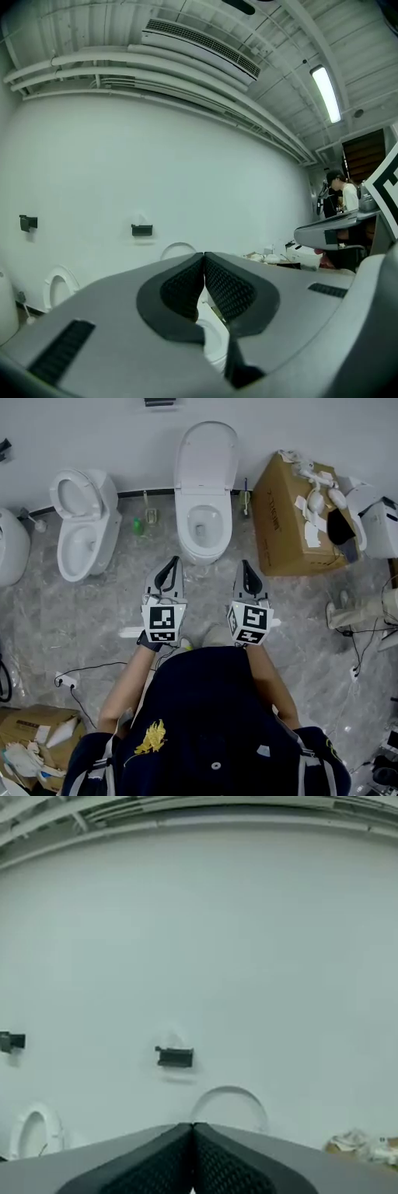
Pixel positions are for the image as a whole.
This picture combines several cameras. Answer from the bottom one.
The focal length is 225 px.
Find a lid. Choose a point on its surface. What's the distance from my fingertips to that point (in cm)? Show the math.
Where the fingertips would meet: pixel (184, 1119), depth ~ 10.7 cm
Lid: pixel (228, 1108), depth ~ 90.2 cm
Forward = object depth - fingertip depth = 90.2 - 10.7 = 79.5 cm
Right of the fingertips ~ 13.6 cm
Down from the fingertips ~ 34.7 cm
Straight-line distance = sqrt(forward**2 + right**2 + down**2) = sqrt(79.5**2 + 13.6**2 + 34.7**2) = 87.8 cm
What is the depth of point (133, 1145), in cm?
8.4
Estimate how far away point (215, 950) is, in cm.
112.0
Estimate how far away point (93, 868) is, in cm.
127.9
